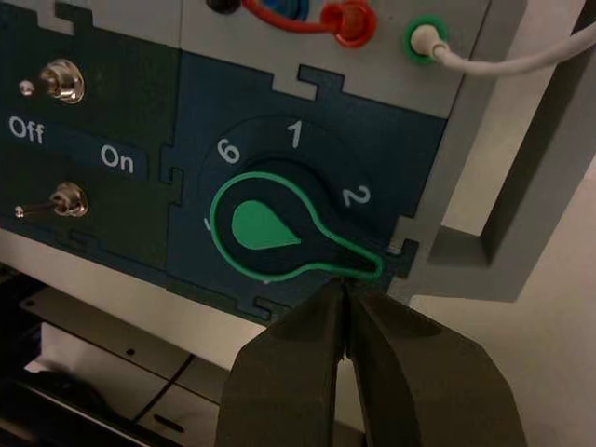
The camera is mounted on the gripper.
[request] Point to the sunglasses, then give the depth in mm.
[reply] sunglasses not found
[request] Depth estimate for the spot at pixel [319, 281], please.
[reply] 165 mm
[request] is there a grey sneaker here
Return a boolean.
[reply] false
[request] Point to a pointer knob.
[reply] [269, 229]
